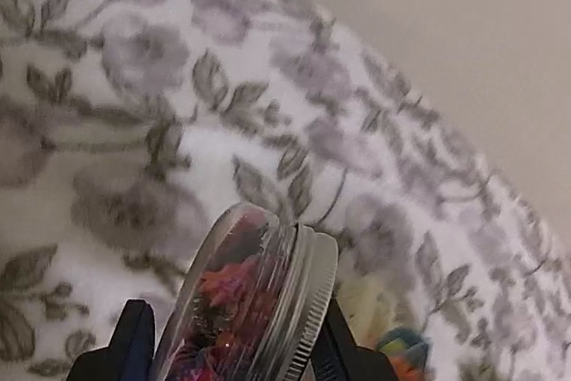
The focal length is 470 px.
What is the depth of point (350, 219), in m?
0.309
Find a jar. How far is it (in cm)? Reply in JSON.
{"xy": [243, 327], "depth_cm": 10.4}
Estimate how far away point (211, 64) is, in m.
0.324
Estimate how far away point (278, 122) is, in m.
0.324
